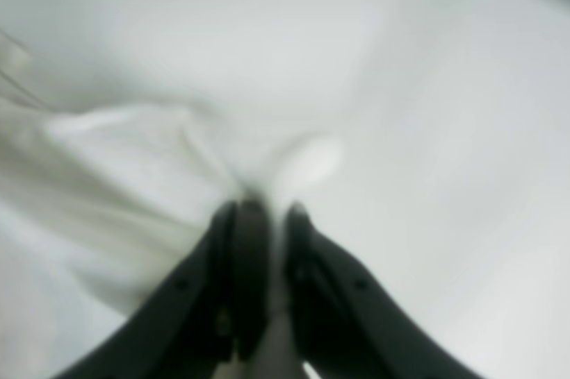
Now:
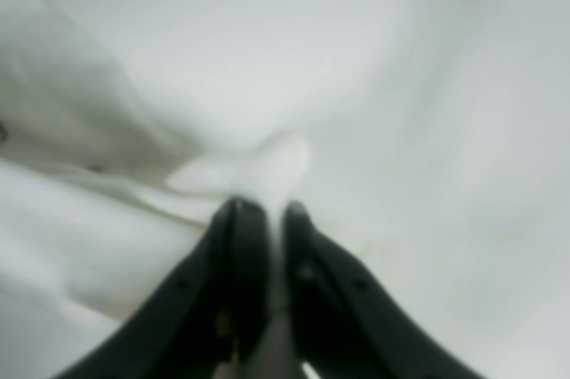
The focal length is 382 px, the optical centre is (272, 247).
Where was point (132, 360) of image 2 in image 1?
on the gripper
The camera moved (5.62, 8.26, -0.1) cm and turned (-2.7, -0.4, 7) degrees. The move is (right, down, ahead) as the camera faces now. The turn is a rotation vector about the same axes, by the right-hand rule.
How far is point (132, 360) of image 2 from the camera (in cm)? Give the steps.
Match in image 1: it moves with the camera, so can't triangulate
Estimated depth ≈ 6.3 cm
